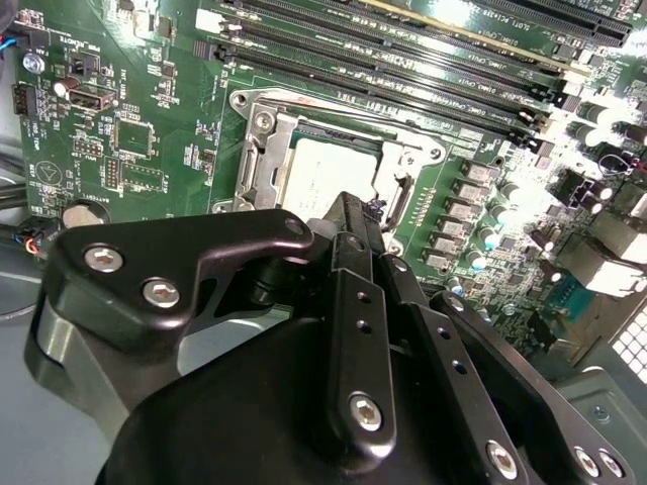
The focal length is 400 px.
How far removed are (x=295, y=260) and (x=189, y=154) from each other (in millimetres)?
109

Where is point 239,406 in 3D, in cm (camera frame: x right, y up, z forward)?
(-1.3, -2.7, 6.4)

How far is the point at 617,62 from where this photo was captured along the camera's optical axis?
0.173 metres

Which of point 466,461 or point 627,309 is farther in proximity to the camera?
point 627,309

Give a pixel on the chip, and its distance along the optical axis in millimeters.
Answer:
(324, 167), 186 millimeters

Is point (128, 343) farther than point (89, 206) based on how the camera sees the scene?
No

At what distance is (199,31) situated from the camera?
0.163 meters

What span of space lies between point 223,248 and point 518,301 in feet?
0.675

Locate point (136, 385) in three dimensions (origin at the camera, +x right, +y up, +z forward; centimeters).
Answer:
(-3.1, -2.4, 6.6)

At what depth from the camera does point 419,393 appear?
0.082 metres

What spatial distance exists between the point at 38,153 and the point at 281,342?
7.00 inches

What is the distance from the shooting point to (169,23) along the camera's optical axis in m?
0.162

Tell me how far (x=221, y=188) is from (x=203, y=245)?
0.116 m

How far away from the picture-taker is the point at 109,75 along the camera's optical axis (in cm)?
17.2

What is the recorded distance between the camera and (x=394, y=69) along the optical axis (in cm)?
17.0

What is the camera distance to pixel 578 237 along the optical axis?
8.30 inches

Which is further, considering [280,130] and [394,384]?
[280,130]

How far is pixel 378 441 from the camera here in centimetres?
6.1
